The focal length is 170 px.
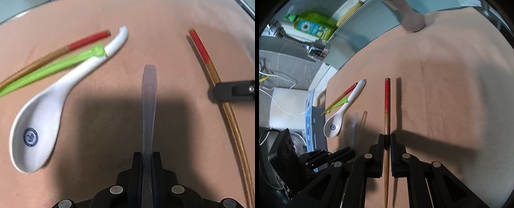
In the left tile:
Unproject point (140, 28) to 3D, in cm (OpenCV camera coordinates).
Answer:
(1.4, -9.0, 18.2)

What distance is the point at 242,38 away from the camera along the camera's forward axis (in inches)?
8.36

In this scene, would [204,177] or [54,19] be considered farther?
[54,19]

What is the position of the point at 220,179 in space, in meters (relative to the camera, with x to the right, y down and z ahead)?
(0.088, 0.073, 0.130)

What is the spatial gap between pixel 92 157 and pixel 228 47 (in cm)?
22.2

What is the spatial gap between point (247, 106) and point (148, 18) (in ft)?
0.544

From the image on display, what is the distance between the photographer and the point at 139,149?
5.24 inches

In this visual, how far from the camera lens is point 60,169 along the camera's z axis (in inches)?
4.69

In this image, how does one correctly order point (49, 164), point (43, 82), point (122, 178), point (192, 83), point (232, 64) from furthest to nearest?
point (232, 64) > point (192, 83) > point (43, 82) > point (49, 164) > point (122, 178)

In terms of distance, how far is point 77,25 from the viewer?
172 millimetres

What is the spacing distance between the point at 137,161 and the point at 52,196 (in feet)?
0.254

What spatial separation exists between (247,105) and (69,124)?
19.8 cm

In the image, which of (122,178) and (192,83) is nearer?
(122,178)

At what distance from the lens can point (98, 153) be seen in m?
0.128

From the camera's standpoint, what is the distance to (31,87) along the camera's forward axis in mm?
140

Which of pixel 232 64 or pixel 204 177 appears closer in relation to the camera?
pixel 204 177

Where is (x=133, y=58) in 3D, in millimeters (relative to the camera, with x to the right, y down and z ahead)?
(6, -46, 164)

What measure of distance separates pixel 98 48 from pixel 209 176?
0.511ft

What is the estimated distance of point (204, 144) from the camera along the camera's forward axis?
0.142 m

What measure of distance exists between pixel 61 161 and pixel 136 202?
3.03 inches

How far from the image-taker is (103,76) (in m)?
0.152

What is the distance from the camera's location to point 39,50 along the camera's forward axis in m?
0.155

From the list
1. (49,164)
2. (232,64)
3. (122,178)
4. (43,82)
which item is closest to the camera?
(122,178)
